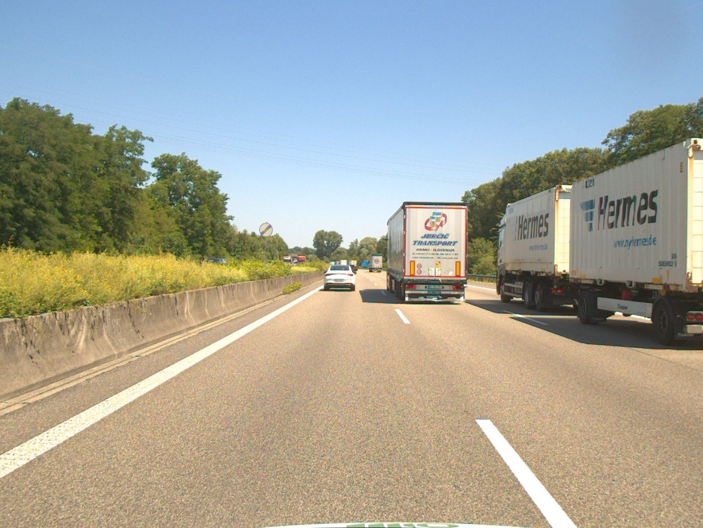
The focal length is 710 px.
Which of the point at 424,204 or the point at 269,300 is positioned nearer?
the point at 424,204

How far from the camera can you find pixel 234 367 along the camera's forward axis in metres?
10.5

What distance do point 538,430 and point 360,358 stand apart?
5.32 m

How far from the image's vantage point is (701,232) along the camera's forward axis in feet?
41.7

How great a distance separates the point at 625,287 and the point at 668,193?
14.2ft

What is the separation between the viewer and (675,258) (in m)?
13.7

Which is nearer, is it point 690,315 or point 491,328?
point 690,315

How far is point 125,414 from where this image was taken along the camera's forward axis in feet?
23.9

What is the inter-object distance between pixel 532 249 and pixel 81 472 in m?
21.8

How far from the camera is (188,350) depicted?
1255cm

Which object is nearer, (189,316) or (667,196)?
(667,196)

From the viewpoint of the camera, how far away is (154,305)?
14022 millimetres

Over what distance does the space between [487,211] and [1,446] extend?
22776mm

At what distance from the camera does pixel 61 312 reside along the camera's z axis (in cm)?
977

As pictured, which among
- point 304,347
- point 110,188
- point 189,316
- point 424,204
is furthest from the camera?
point 110,188

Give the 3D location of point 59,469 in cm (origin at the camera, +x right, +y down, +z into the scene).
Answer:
(-214, 144, 526)

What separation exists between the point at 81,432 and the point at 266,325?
439 inches

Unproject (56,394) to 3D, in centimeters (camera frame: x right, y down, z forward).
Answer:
(-347, 145, 842)

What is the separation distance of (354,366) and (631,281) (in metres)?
8.46

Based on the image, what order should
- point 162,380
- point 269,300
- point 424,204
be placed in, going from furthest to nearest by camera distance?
point 269,300, point 424,204, point 162,380

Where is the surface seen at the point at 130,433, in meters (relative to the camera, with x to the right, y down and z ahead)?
(-2.00, 1.46, 6.48)

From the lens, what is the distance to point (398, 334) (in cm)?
1578

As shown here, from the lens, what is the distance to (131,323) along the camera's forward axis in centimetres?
1258
